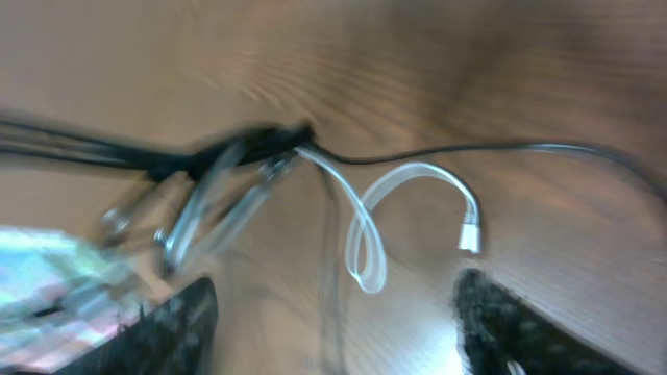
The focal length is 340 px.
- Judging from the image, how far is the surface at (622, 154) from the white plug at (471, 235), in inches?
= 3.6
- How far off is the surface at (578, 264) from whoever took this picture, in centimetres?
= 18.0
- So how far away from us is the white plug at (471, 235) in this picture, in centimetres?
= 22.5
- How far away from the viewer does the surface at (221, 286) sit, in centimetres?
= 45.8
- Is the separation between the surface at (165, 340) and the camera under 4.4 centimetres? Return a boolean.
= False
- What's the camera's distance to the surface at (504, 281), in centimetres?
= 20.5
